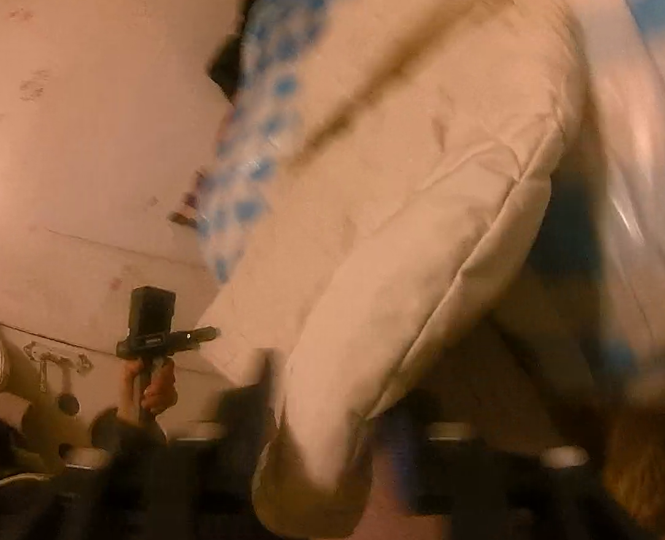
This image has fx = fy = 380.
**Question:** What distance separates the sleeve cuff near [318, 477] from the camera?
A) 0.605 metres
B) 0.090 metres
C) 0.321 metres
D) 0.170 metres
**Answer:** B

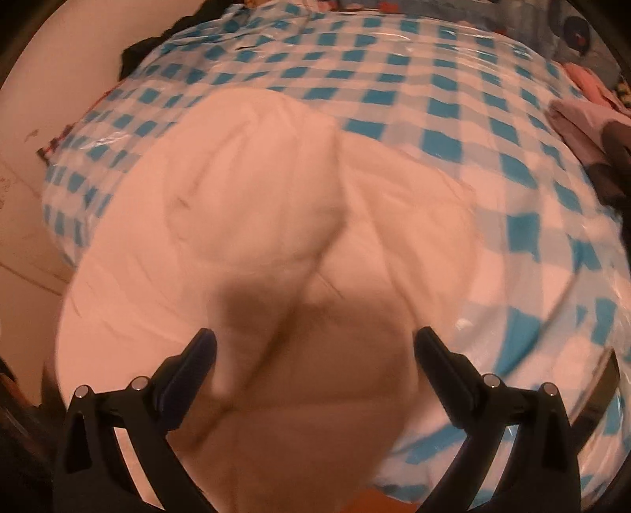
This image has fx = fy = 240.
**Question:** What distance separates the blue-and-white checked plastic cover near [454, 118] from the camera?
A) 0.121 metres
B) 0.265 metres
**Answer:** B

